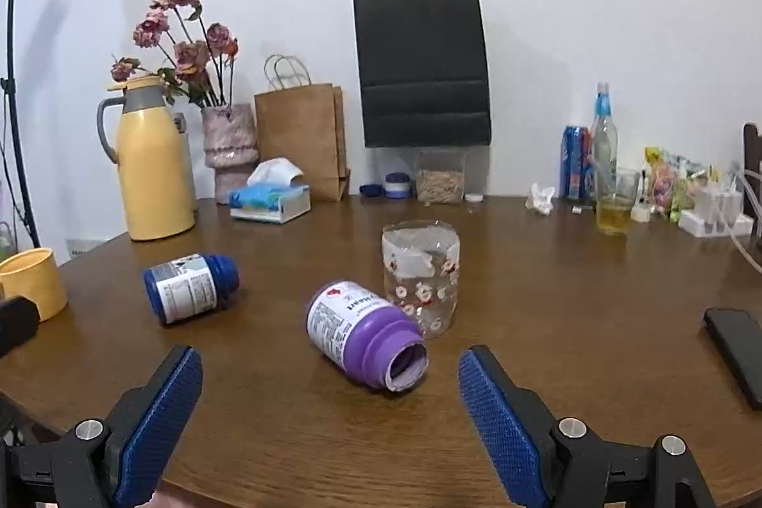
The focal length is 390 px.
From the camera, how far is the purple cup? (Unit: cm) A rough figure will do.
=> 27 cm.
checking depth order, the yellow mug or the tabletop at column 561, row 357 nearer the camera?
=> The nearer one is the tabletop.
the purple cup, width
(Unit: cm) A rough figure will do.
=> roughly 6 cm
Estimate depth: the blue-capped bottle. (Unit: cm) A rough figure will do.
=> The camera is 38 cm from the blue-capped bottle.
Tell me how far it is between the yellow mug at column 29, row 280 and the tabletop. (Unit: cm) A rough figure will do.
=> 59 cm or so.
